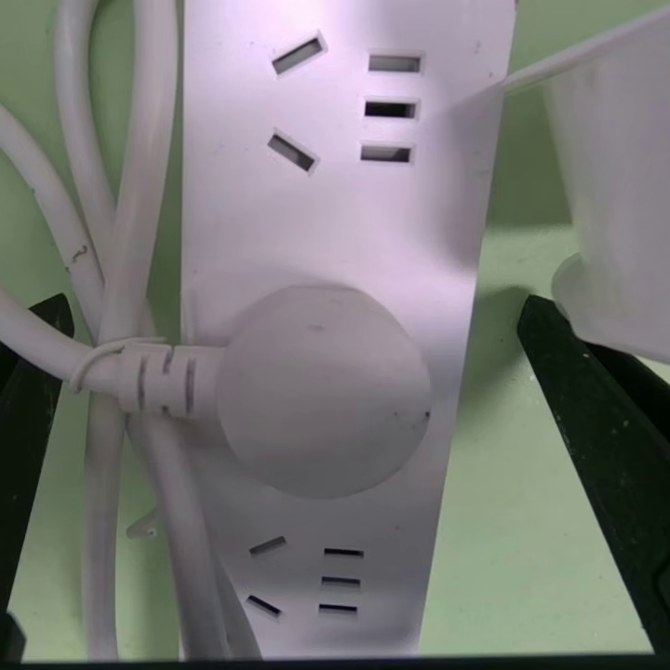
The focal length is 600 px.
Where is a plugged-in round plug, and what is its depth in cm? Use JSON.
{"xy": [323, 396], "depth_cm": 8.6}
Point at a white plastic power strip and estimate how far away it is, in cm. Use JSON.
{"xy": [344, 94], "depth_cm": 8.9}
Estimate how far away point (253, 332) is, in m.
0.085
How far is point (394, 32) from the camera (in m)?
0.087
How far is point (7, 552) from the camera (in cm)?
8.8
